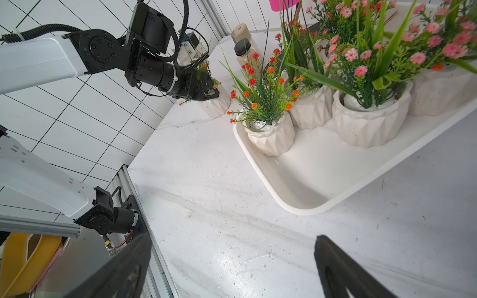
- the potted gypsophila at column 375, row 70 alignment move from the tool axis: 16 centimeters right, 8 centimeters up.
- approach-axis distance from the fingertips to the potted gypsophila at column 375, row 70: 15 centimeters.
